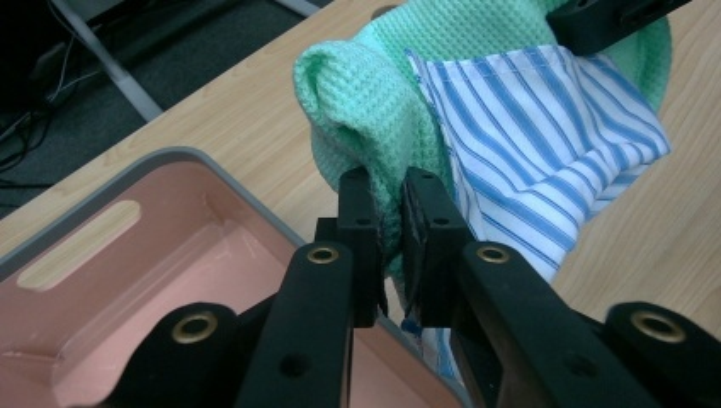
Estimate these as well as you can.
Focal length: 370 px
**Question:** I want to know how far the green towel @ column 374, row 94 is from the striped cloth @ column 545, row 145.
a: 2.4 inches
b: 1.4 inches
**Answer:** a: 2.4 inches

**Question:** I want to know how far the spot at pixel column 109, row 356 is from the spot at pixel column 412, row 29.
a: 3.3 inches
b: 5.0 inches
c: 11.9 inches
d: 7.7 inches
**Answer:** c: 11.9 inches

**Question:** I want to know how far the spot at pixel column 313, row 31 is from the spot at pixel column 104, row 121.
a: 101.5 inches
b: 52.8 inches
**Answer:** b: 52.8 inches

**Question:** I want to know how far the spot at pixel column 582, row 109 is from the spot at pixel column 14, row 160.
a: 72.1 inches
b: 109.0 inches
**Answer:** a: 72.1 inches

**Question:** As seen in the photo, which lies farther from the camera: the striped cloth @ column 545, row 145 or the green towel @ column 374, row 94?
a: the striped cloth
b: the green towel
**Answer:** a: the striped cloth

**Question:** Identify the one closer to the camera: the spot at pixel column 133, row 68 or the spot at pixel column 109, row 356.
a: the spot at pixel column 109, row 356
b: the spot at pixel column 133, row 68
**Answer:** a: the spot at pixel column 109, row 356

